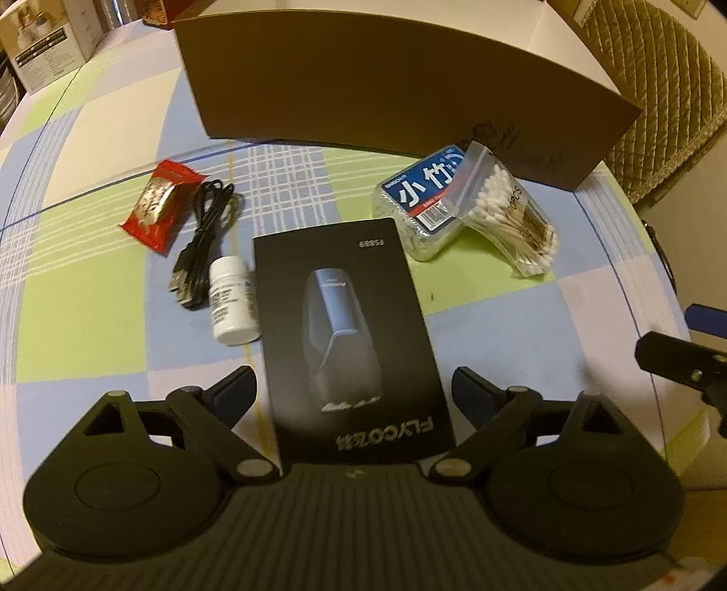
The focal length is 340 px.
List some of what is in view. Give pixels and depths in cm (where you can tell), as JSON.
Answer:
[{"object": "white bottle", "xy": [232, 305], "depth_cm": 17.5}, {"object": "black USB cable", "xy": [205, 232]}, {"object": "blue label", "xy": [427, 200], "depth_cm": 20.6}, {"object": "black shaver box", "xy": [346, 328], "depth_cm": 15.4}, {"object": "red snack packet", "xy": [161, 205], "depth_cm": 20.3}]

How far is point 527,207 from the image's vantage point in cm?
19.9

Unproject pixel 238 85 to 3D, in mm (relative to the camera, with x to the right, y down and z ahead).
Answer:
(-84, -146, 201)

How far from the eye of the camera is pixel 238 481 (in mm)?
56

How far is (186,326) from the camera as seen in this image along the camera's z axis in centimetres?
19.5

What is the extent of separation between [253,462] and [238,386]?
6.1 centimetres

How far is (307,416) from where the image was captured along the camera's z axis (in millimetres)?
137

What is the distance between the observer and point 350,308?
0.521ft

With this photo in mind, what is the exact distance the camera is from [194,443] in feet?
0.233

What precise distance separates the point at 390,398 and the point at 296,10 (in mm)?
216

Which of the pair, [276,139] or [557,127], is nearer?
[557,127]

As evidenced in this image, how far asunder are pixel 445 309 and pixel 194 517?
19.0 centimetres

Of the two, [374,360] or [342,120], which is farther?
[342,120]

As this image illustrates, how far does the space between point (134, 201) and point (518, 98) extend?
0.302 m

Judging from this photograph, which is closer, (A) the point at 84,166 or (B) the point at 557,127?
(B) the point at 557,127

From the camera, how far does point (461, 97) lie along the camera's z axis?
195 mm

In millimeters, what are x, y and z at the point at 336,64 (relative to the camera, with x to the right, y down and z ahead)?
(-12, -144, 183)

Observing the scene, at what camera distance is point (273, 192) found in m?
0.240
